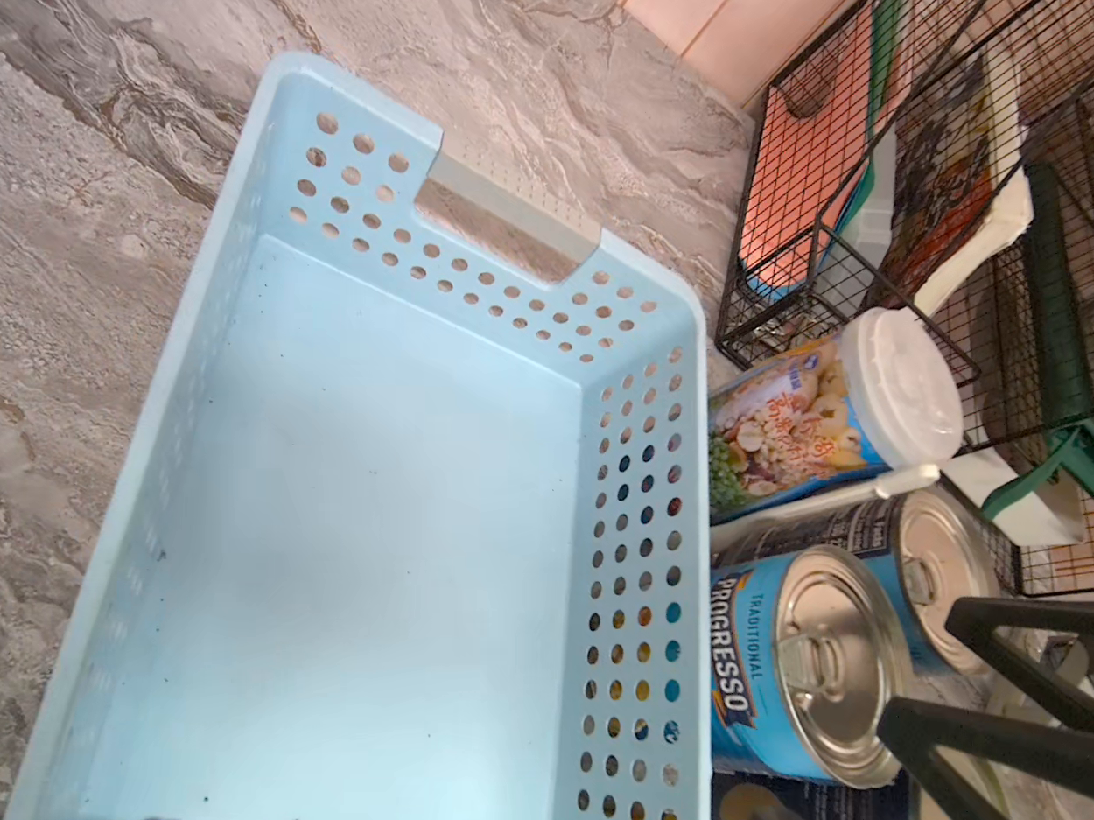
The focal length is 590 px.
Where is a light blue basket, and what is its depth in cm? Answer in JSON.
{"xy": [383, 667], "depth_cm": 24.9}
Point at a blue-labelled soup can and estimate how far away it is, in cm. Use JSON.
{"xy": [803, 623], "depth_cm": 22.1}
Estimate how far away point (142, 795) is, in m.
0.200
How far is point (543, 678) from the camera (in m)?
0.282
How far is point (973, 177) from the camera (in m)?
0.406
